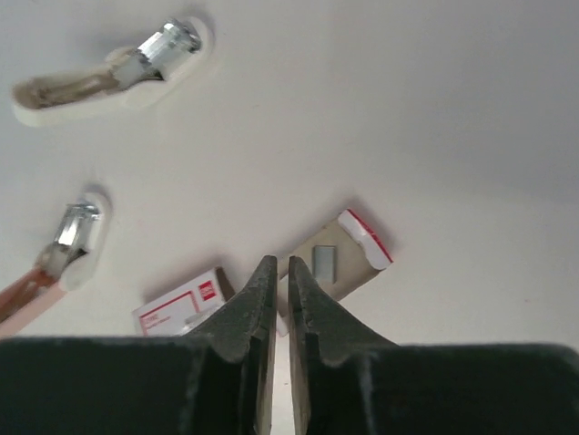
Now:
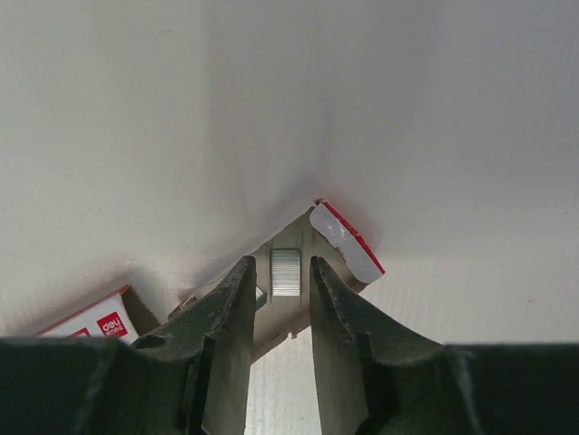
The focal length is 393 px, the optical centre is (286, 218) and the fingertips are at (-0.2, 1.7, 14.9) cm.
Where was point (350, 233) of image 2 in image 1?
[367, 233]
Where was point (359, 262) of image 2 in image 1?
[374, 254]
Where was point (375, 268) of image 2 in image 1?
[386, 259]
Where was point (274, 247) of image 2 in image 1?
[317, 243]
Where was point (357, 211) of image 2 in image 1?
[378, 216]
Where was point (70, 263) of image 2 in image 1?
[188, 248]
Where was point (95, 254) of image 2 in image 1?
[203, 243]
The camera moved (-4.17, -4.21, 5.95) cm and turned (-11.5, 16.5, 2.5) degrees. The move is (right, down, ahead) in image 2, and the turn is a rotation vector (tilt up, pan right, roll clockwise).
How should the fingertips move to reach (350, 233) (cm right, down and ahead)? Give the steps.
Match in image 1: (367, 233)
Lens distortion: small
With the camera's turn undone = (367, 233) rotated by (11.5, -16.5, -2.5) degrees = (251, 152)
Parallax in x = 251 - 350 = -99 px
Pixels from centre = 251 - 286 = -35 px
Depth = (focal length * move right - pixels from centre * move ahead) / parallax = (393 * (-4.17) - (-35) * 5.95) / (-99) = (-1638.81 - (-208.25)) / (-99) = -1430.56 / (-99) = 14.5 cm
Right of the camera = (x - centre x) * depth / focal length = (350 - 286) * 14.5 / 393 = 2.4 cm
Down from the camera = (y - centre y) * depth / focal length = (233 - 218) * 14.5 / 393 = 0.6 cm
From the fingertips = (right, down, depth) - fingertips = (2.4, 0.6, 14.5) - (-0.2, 1.7, 14.9) = (2.6, -1.1, -0.4) cm
Is that point where the fingertips would close? maybe
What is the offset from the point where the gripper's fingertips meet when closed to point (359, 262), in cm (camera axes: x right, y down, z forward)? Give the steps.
Match in image 1: (374, 254)
Lens distortion: small
With the camera's turn undone = (374, 254) rotated by (11.5, -16.5, -2.5) degrees = (259, 173)
Parallax in x = 259 - 359 = -100 px
Pixels from centre = 259 - 286 = -27 px
Depth = (focal length * move right - pixels from centre * move ahead) / parallax = (393 * (-4.17) - (-27) * 5.95) / (-100) = (-1638.81 - (-160.65)) / (-100) = -1478.16 / (-100) = 14.8 cm
Right of the camera = (x - centre x) * depth / focal length = (359 - 286) * 14.8 / 393 = 2.7 cm
Down from the camera = (y - centre y) * depth / focal length = (262 - 218) * 14.8 / 393 = 1.7 cm
From the fingertips = (right, down, depth) - fingertips = (2.7, 1.7, 14.8) - (-0.2, 1.7, 14.9) = (2.9, 0.0, -0.1) cm
Is that point where the fingertips would close? maybe
